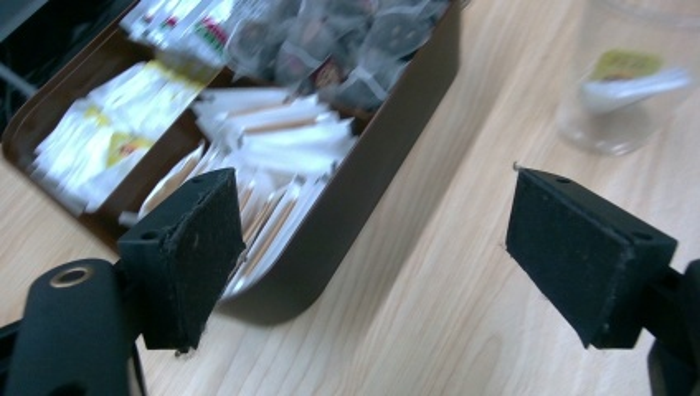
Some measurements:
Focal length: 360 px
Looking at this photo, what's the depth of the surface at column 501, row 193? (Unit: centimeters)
~20.8 cm.
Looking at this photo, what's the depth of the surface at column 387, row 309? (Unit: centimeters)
~19.3 cm.
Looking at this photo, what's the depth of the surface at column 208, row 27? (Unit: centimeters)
~24.6 cm.
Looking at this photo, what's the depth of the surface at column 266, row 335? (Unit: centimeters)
~20.2 cm.
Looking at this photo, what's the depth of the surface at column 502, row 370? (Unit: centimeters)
~16.8 cm.
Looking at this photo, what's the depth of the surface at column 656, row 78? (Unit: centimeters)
~16.3 cm.
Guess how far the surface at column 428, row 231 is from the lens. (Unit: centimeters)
~20.7 cm.
